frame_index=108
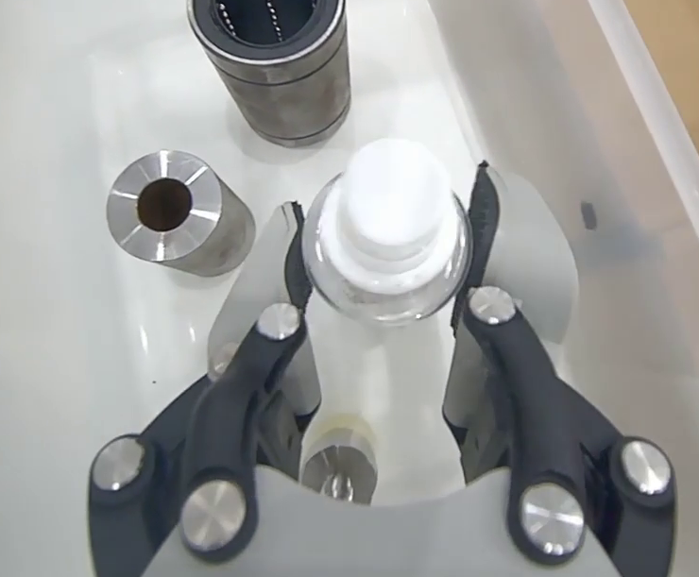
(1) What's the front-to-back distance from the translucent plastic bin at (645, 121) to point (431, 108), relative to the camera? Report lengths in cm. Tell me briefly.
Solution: About 10.0 cm further away.
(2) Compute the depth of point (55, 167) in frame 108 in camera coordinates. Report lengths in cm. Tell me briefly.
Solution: Estimated at 20.2 cm.
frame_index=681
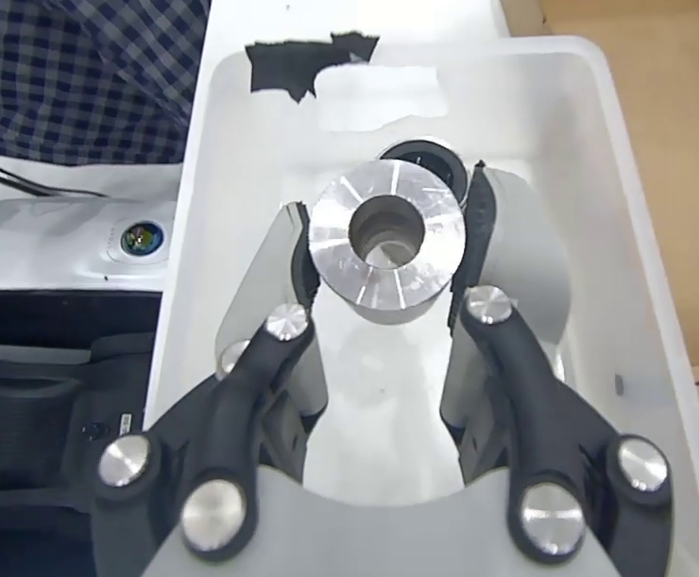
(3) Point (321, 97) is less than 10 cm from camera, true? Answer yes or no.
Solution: No.
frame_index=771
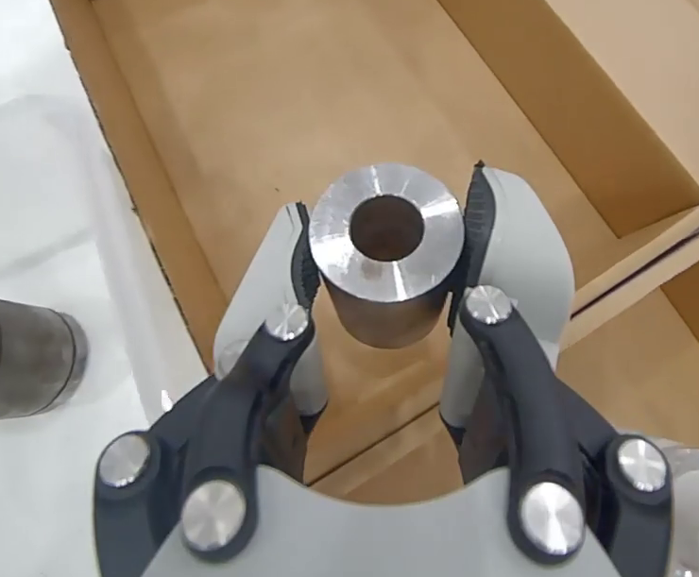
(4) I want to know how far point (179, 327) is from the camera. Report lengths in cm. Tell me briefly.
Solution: 24.4 cm.
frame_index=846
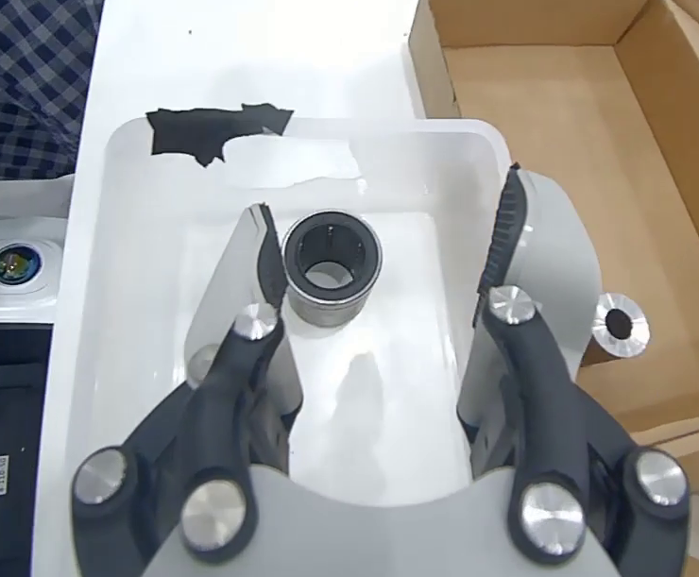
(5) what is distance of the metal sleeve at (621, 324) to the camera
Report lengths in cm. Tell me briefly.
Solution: Around 25.1 cm.
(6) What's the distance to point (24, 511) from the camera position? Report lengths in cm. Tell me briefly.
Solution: The camera is 55.6 cm from point (24, 511).
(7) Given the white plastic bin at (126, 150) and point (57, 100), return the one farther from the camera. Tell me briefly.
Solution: It's point (57, 100).
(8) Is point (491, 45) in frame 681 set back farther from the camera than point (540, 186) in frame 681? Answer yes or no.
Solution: No.
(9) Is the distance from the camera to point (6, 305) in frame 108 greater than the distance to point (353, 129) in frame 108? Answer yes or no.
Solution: No.
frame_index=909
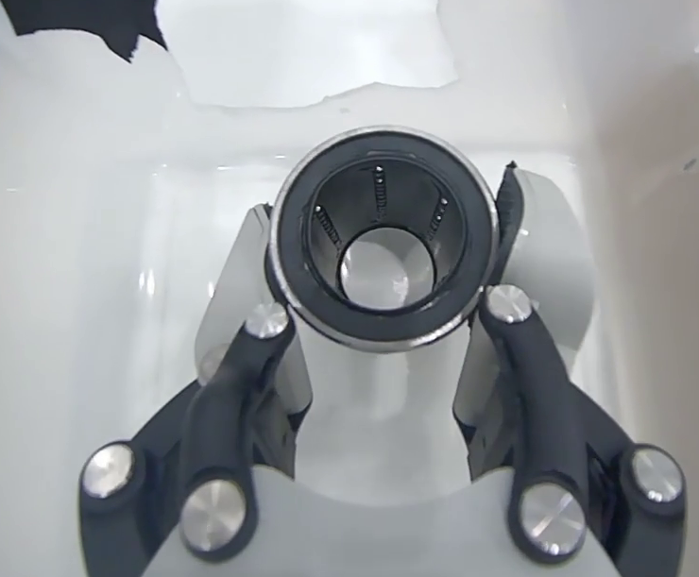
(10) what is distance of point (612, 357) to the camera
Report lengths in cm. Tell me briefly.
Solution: The depth is 16.0 cm.
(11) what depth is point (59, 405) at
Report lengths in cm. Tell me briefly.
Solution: 16.5 cm, roughly.
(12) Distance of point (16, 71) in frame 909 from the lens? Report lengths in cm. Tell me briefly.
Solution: I'd estimate 11.4 cm.
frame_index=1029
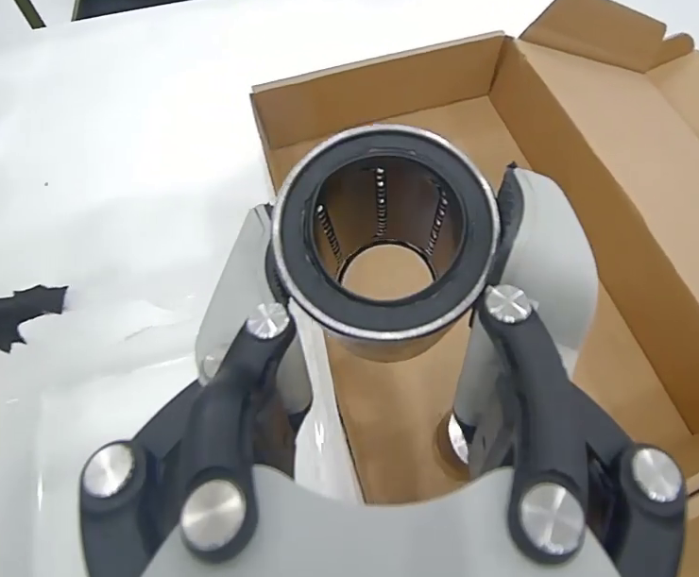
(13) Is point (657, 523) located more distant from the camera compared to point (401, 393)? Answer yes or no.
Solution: No.
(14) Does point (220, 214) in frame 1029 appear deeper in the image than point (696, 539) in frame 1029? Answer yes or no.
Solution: Yes.
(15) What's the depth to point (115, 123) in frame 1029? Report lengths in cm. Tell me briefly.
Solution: 38.9 cm or so.
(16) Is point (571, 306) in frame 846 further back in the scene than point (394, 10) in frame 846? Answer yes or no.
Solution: No.
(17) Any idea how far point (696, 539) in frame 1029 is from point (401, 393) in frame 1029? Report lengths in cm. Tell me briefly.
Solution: Looks like 19.2 cm.
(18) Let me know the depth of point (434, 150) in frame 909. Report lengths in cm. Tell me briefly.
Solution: 10.5 cm or so.
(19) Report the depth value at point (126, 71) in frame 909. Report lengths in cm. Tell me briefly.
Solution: 12.1 cm from the camera.
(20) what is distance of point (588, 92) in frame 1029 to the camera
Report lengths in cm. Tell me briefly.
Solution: The depth is 31.5 cm.
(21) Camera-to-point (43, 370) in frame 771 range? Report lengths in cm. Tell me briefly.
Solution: Maybe 22.0 cm.
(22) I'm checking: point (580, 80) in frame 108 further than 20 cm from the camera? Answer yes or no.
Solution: No.
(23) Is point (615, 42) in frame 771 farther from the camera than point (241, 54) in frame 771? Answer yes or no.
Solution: No.
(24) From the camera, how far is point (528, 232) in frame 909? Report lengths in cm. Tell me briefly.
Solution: It's roughly 9.7 cm from the lens.
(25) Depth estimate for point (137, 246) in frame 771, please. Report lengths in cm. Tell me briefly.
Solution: Roughly 25.1 cm.
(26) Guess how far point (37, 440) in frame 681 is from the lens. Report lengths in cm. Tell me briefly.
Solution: Maybe 60.1 cm.
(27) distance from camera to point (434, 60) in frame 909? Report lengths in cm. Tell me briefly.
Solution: I'd estimate 11.2 cm.
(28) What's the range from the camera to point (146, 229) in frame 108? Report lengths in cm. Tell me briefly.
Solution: I'd estimate 15.4 cm.
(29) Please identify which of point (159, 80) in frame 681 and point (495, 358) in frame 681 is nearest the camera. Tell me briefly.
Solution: Going with point (495, 358) in frame 681.
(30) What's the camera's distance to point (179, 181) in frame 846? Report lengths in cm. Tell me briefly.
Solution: 26.5 cm, roughly.
